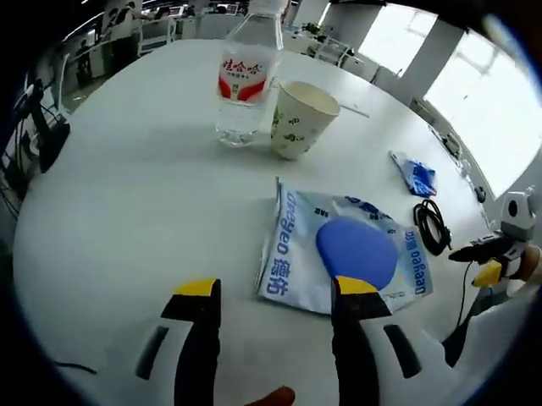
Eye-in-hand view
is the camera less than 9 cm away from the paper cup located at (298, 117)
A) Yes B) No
B)

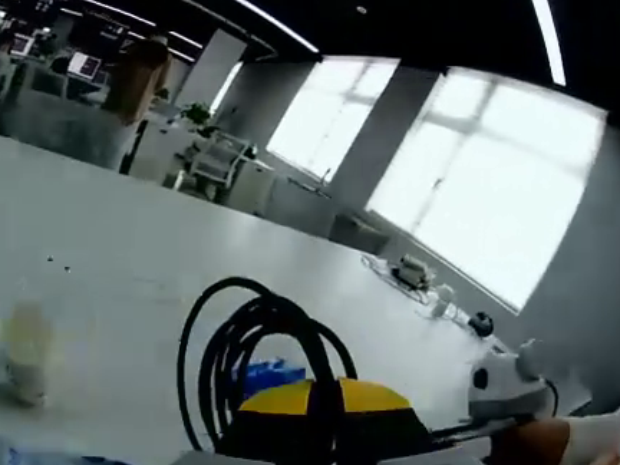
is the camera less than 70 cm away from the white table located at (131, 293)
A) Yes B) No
A)

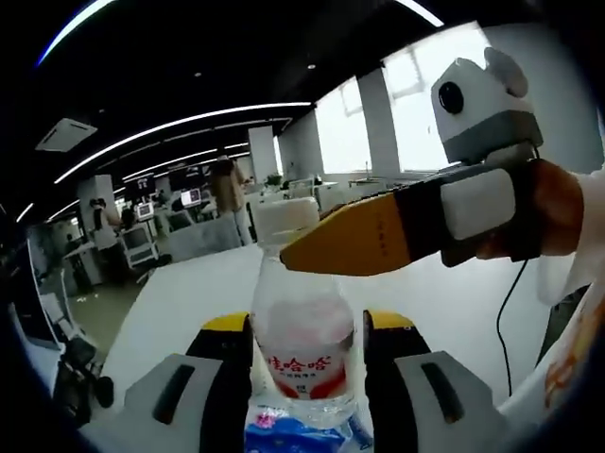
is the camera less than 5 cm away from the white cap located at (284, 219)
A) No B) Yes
A)

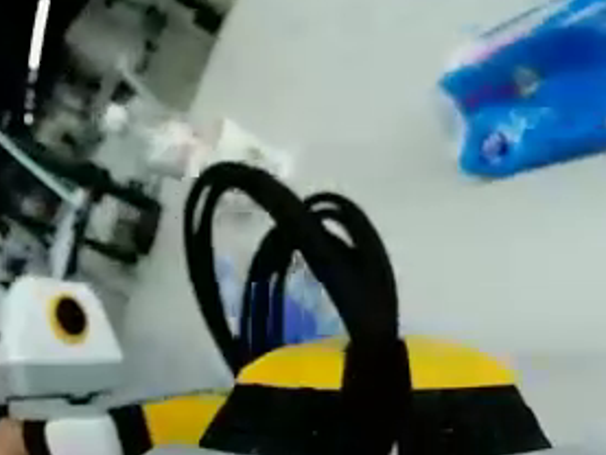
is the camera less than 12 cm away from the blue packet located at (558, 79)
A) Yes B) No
B)

